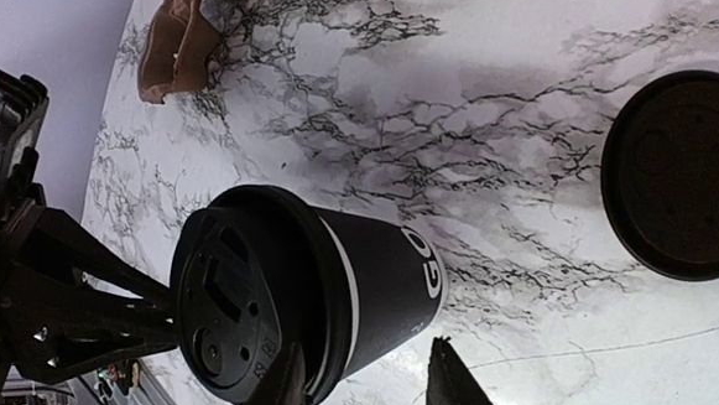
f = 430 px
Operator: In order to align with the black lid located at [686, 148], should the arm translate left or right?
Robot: Right.
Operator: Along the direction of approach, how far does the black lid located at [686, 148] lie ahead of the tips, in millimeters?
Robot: 59 mm.
